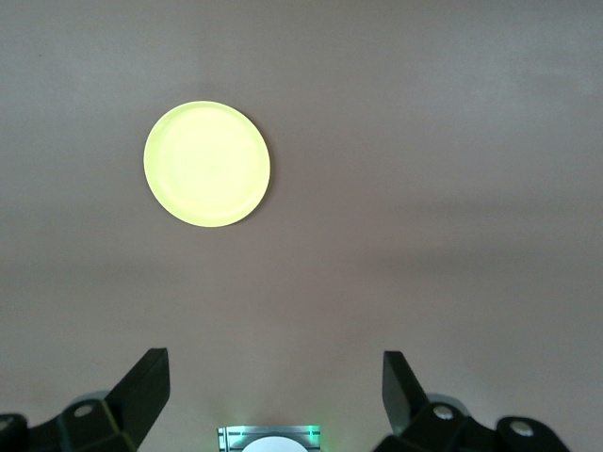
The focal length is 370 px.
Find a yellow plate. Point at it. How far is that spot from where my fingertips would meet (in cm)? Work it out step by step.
Where the fingertips would meet: at (279, 360), depth ~ 16.4 cm
Yellow plate: at (205, 153), depth ~ 54.5 cm
Forward = object depth - fingertip depth = 54.5 - 16.4 = 38.1 cm
Right of the fingertips ~ -13.6 cm
Down from the fingertips ~ -17.1 cm
Distance = sqrt(forward**2 + right**2 + down**2) = sqrt(38.1**2 + (-13.6)**2 + (-17.1)**2) = 43.9 cm
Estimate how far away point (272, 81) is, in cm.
52.3
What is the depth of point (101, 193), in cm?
56.2
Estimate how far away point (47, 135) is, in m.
0.54
